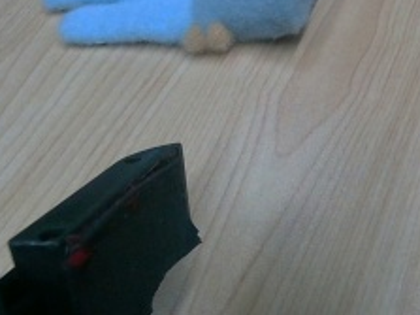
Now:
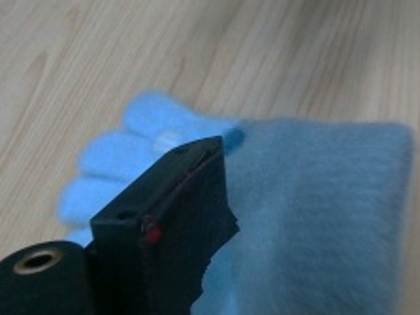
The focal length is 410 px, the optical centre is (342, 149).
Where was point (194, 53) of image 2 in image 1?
out of view
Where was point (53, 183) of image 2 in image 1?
out of view
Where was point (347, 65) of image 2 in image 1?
out of view
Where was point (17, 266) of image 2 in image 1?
on the gripper
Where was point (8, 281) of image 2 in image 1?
on the gripper
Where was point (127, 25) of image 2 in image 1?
out of view
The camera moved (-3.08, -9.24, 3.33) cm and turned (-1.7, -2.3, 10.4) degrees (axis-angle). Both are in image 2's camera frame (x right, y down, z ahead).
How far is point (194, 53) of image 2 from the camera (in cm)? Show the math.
In image 1: out of view, so can't triangulate
Depth ≈ 20.0 cm
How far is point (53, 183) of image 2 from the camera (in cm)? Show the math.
In image 1: out of view, so can't triangulate
Depth ≈ 17.8 cm
